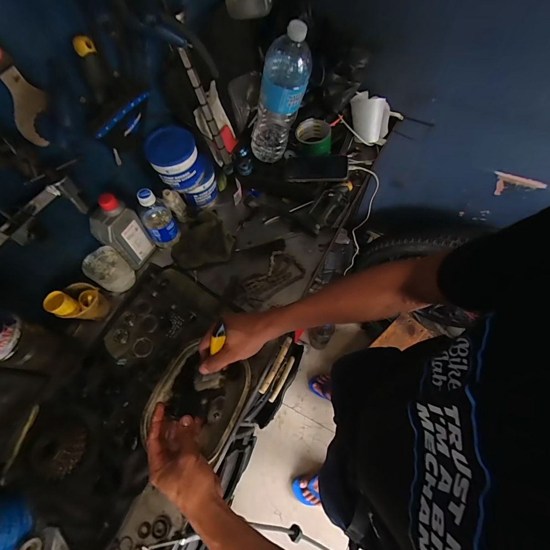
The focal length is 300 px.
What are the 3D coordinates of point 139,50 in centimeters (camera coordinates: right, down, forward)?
(-21.8, -36.0, 48.0)

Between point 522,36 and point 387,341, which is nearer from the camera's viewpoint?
point 522,36

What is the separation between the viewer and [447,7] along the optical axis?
0.47 m

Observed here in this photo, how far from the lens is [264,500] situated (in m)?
1.19

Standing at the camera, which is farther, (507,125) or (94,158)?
(507,125)

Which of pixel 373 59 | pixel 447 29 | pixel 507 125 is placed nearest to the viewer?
pixel 447 29

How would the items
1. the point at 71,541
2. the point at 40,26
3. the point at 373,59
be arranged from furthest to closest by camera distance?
the point at 373,59 > the point at 71,541 > the point at 40,26

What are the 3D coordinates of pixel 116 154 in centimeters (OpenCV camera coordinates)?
(-30.3, -23.0, 57.1)

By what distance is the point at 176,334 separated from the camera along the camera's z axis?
24.23 inches

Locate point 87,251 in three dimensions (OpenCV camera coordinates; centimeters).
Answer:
(-38.1, -4.9, 60.8)

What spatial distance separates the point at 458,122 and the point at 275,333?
2.542 feet

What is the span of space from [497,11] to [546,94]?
31.3 cm

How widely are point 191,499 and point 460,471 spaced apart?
0.33 metres

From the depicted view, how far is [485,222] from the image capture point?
39.68 inches

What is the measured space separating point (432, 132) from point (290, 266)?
0.60 metres

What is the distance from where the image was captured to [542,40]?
542 millimetres

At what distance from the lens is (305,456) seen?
1.25 m

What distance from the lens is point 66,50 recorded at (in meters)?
0.43

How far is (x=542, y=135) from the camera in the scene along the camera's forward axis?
0.77 metres

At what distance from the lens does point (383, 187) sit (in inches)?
42.66

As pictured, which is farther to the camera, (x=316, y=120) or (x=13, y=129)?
(x=316, y=120)

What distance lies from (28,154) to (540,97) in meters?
1.01

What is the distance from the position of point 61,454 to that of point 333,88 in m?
0.95
